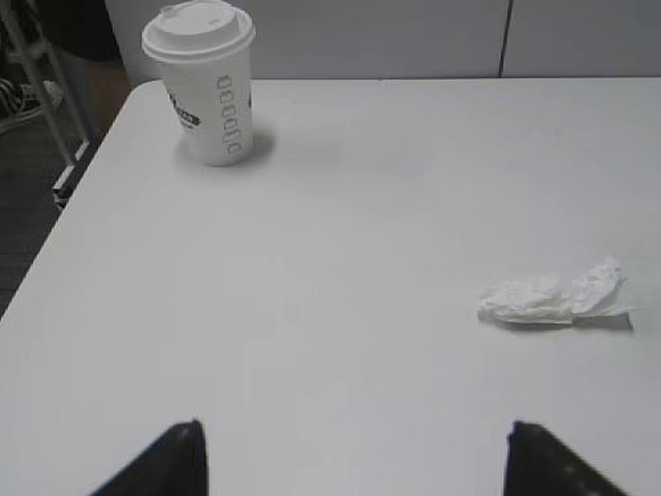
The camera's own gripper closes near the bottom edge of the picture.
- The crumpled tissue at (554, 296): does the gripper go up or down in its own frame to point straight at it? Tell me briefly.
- It's down.
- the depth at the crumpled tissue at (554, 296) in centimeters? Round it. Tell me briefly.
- It's 46 centimetres away.
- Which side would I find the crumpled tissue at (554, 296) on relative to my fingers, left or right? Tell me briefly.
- Confirmed: right.
